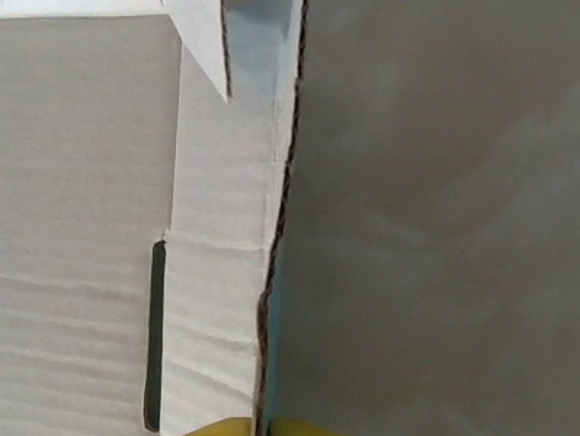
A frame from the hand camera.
### depth of pixel (138,69)
I need it in meters.
Close to 0.131 m.

### Distance from pixel (148,237) to pixel (410,278) (meters)?
My estimate is 0.058 m.

### Could you estimate how far pixel (371,180) is from the camera (meters)?
0.122 m or so.

### How far back from the lens is pixel (410,278) (meters)?
0.119 m.

### Given 0.09 m, is pixel (239,31) nearer the camera than that?
no

### Could you check if pixel (316,337) is closer to the camera than 0.057 m?
no

